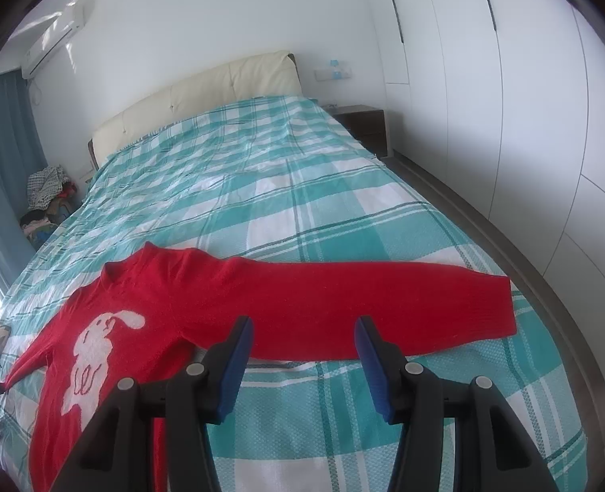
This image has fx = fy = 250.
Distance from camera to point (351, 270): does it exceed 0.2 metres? Yep
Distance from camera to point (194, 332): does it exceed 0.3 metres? Nope
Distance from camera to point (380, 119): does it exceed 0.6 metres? Yep
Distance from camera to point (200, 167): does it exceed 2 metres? Nope
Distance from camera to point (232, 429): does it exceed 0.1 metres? Yep
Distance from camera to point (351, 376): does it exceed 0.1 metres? Yep
